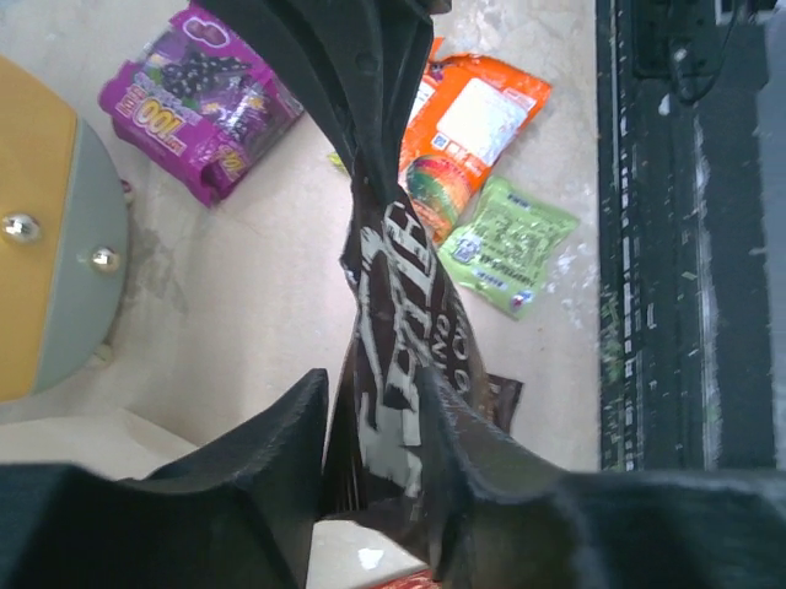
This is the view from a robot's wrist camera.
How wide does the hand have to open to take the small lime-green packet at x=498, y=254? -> 7.5 centimetres.
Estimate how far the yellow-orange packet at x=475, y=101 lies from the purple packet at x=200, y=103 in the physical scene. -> 23.4 centimetres.
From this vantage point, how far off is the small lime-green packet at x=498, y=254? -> 40.5 centimetres.
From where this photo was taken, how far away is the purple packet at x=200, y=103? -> 40.0 centimetres.
